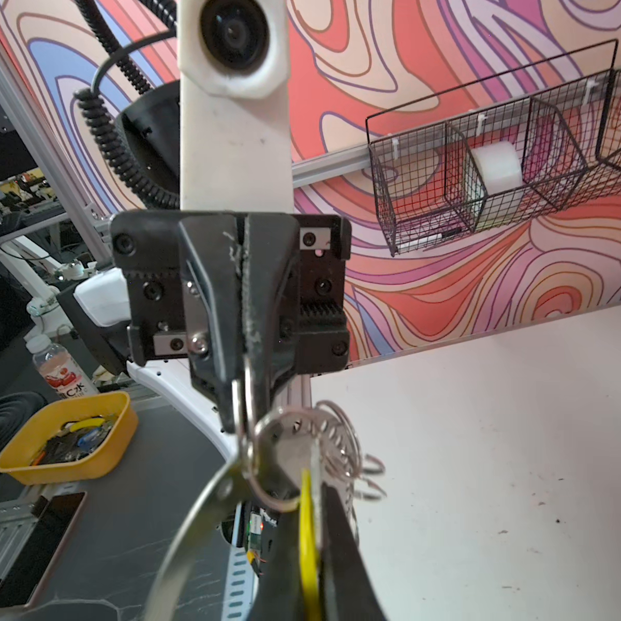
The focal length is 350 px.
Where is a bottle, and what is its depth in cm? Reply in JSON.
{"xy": [54, 360], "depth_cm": 76.1}
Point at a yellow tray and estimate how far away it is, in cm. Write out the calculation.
Position in the image: (112, 404)
Opposite edges: (2, 450), (135, 430)
Size in pixels = sqrt((135 - 2)^2 + (450 - 430)^2) = 134 px
Real size: about 25.8 cm
Depth = focal length * real size / size in pixels = 350 * 25.8 / 134 = 67.4 cm
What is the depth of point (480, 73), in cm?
51.8
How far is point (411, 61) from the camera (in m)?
0.51
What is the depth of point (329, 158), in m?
0.56
